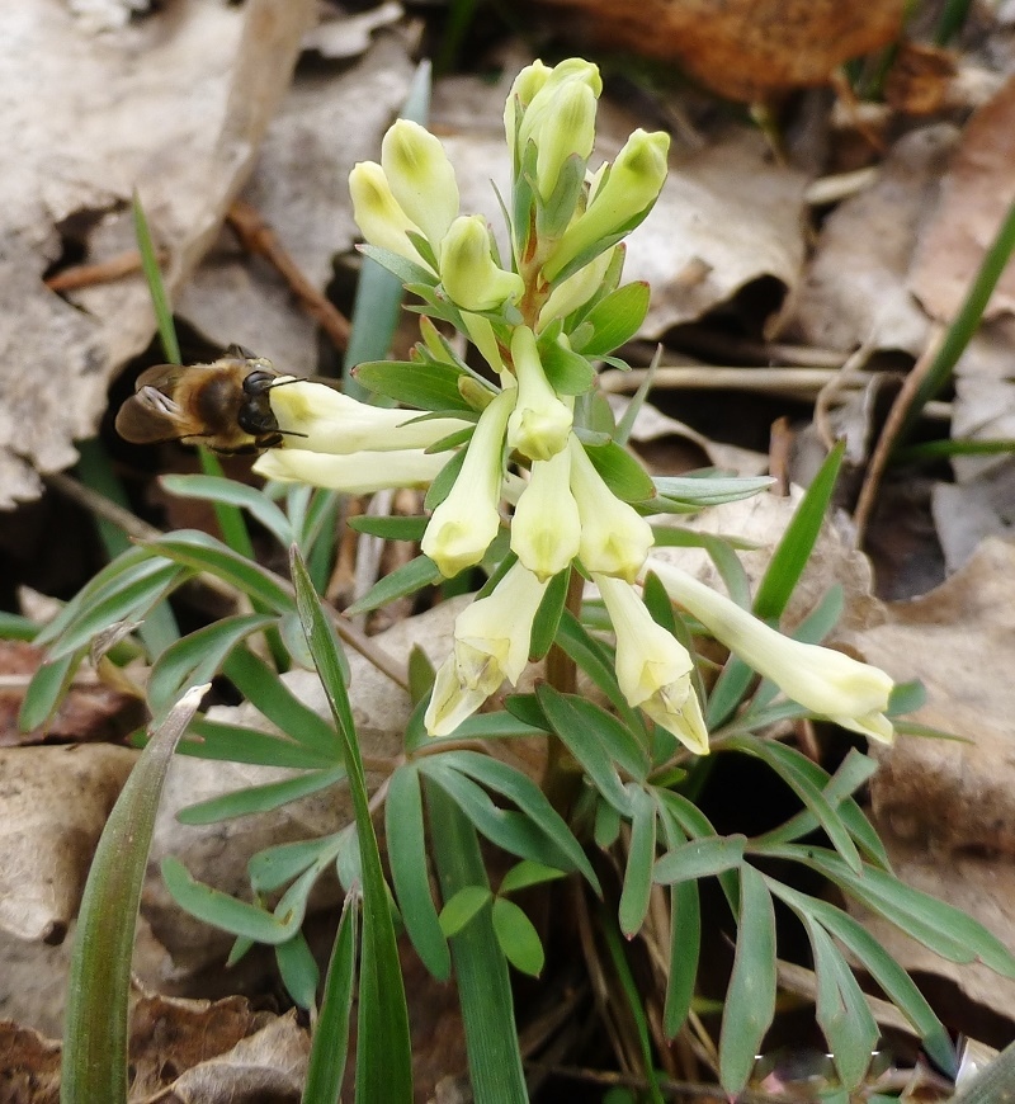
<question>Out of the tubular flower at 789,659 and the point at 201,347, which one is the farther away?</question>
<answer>point at 201,347</answer>
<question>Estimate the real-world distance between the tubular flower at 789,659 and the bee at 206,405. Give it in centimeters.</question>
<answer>6</answer>
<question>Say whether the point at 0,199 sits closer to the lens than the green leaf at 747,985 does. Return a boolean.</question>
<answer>false</answer>
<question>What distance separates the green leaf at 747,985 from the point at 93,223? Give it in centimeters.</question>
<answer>13</answer>
